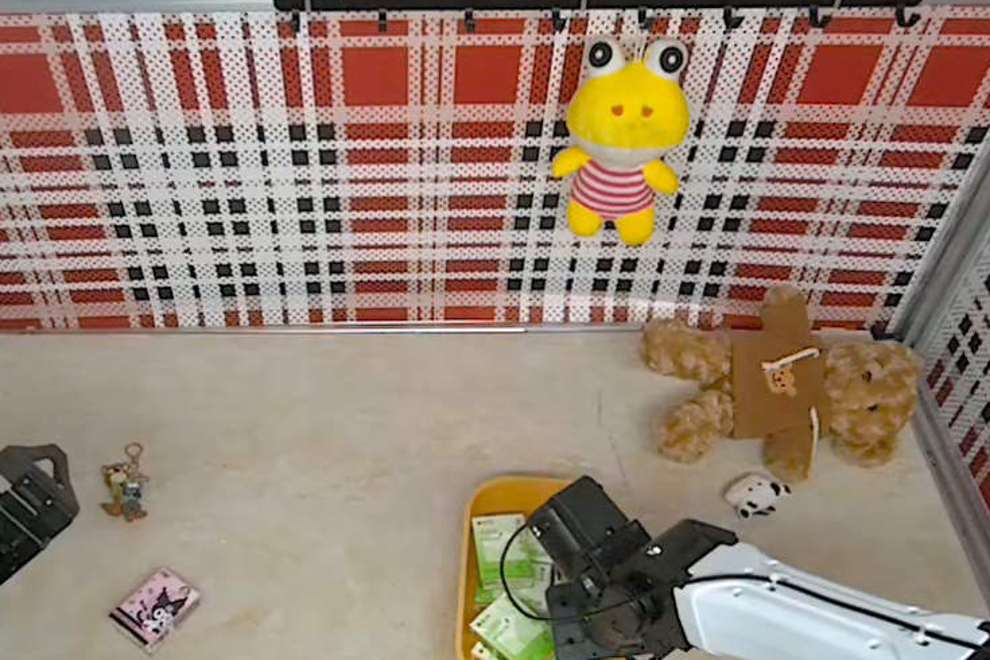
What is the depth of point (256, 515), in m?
1.077
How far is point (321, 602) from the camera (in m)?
1.002
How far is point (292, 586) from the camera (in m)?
1.013
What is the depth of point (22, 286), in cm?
123.4
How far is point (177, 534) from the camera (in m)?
1.057
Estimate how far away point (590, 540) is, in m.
0.722
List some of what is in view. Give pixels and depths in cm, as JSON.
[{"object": "pink tissue pack", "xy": [162, 602], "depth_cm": 97.2}, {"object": "small keychain charm", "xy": [127, 496], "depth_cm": 107.5}]
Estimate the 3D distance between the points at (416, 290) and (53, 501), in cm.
67.8
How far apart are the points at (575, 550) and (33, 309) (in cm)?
83.5
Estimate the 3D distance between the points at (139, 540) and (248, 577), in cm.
13.4
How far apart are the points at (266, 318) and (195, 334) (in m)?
0.093
